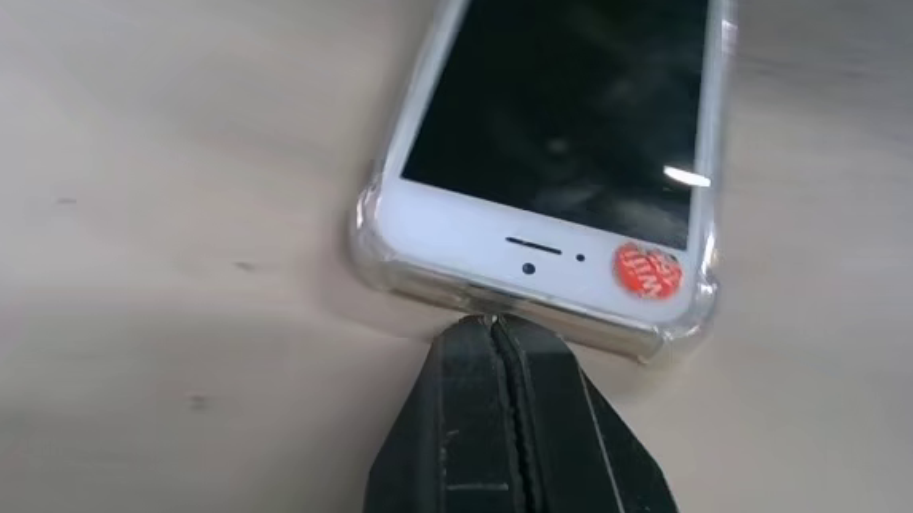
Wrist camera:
Measured across, the small round orange-red sticker located at (x=647, y=273) comes to 11 millimetres.
